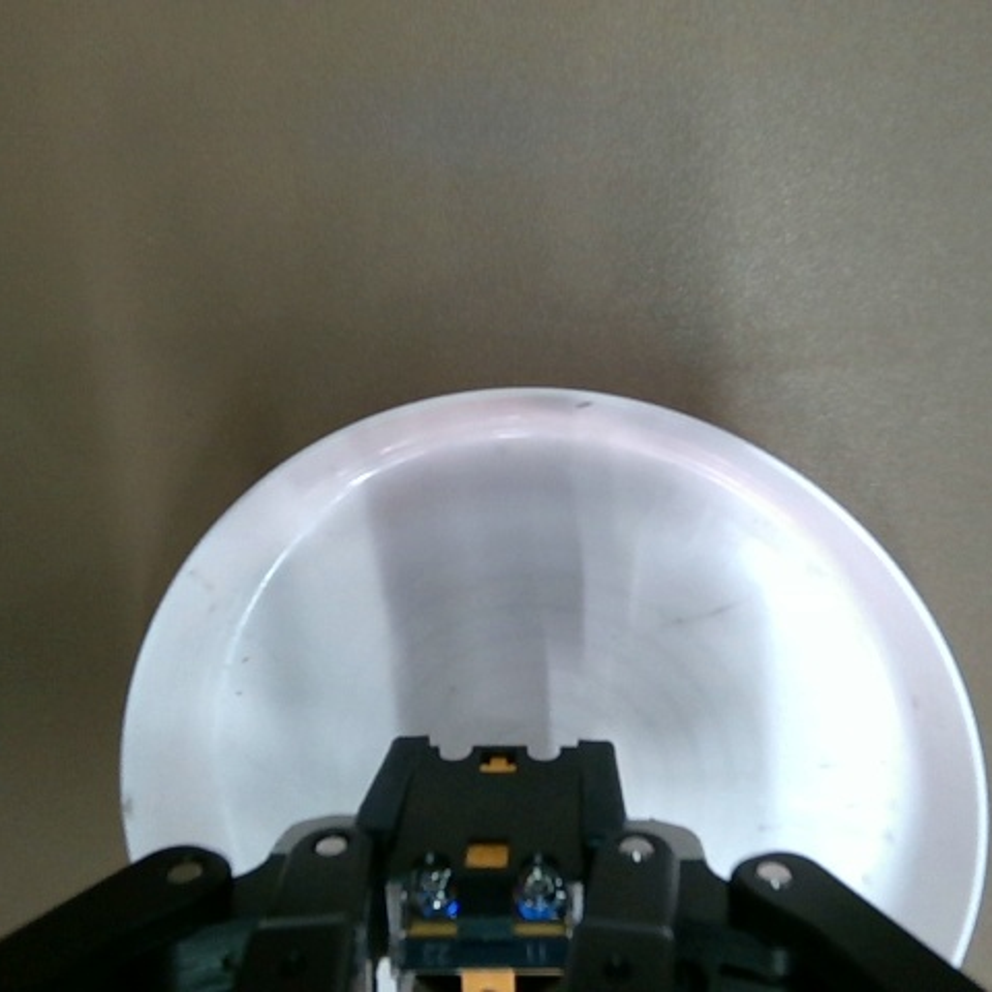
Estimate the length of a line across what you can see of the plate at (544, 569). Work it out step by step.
True span ≈ 17.1 cm
Edges: (163, 600), (969, 702)
Apparent span = √((969 − 163)² + (702 − 600)²) = 812 px
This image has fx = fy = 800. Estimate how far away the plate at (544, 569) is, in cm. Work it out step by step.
Depth = focal length × true span ÷ apparent span = 800 × 17.1 ÷ 812 = 16.8 cm
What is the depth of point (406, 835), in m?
0.118
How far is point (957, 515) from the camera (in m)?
0.172
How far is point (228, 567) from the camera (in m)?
0.175
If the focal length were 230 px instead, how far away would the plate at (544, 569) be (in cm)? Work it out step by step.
Depth = focal length × true span ÷ apparent span = 230 × 17.1 ÷ 812 = 4.8 cm
